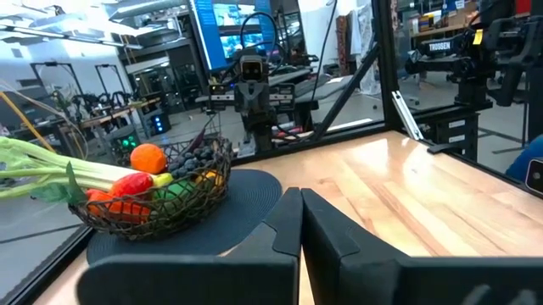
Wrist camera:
Prompt: How much further away from here is pixel (386,175) than pixel (425,238)?
Options: 10.9 cm | 17.7 cm
Response: 17.7 cm

Prompt: If I'm looking through this camera, how far away is the blue screen at (226,20)?
Options: 146.2 cm | 70.9 cm
Response: 146.2 cm

Prompt: Who's farther from the camera here, pixel (36,52) or pixel (338,130)?
Options: pixel (36,52) | pixel (338,130)
Response: pixel (36,52)

Prompt: distance from camera to pixel (111,230)?
Options: 42.6 cm | 27.0 cm
Response: 42.6 cm

Prompt: Compute the depth of pixel (60,271) in camera coordinates.
Options: 12.8 cm | 23.8 cm | 44.3 cm
Response: 44.3 cm

Prompt: I'd like the distance from the camera to pixel (484,242).
Options: 31.2 cm | 21.9 cm | 10.7 cm | 15.3 cm
Response: 31.2 cm

Prompt: What's the 3D distance the blue screen at (226,20) to pixel (386,175)?
Options: 129.9 cm | 73.3 cm | 23.3 cm | 41.3 cm
Response: 129.9 cm

